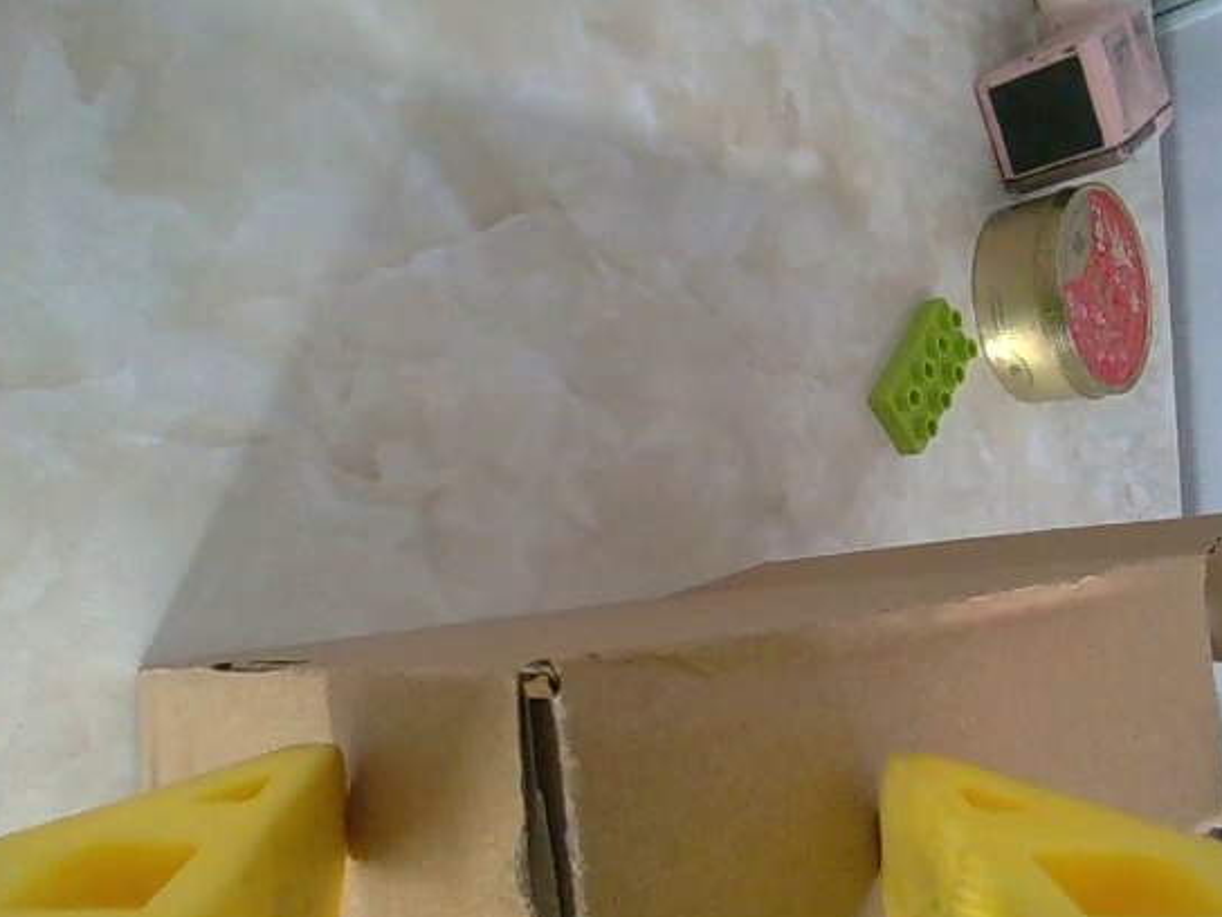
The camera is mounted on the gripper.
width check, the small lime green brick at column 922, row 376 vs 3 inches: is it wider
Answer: nope
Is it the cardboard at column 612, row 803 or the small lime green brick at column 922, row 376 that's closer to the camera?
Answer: Looks like the cardboard.
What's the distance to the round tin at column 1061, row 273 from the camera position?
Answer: About 14.8 inches from the camera.
